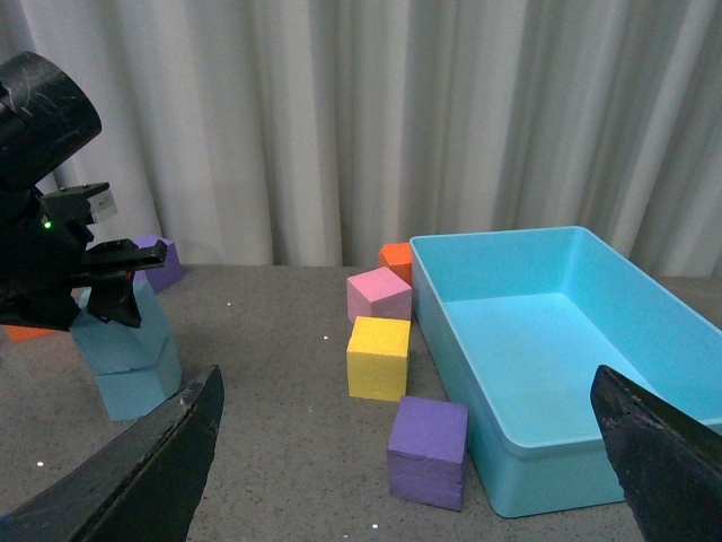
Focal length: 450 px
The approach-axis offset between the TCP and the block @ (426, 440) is 16.5cm.
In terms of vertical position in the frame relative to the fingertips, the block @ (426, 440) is further down.
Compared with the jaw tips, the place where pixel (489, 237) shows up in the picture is higher.
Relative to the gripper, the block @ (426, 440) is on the right.
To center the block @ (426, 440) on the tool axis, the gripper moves 4.3cm to the right and 21.9cm down.
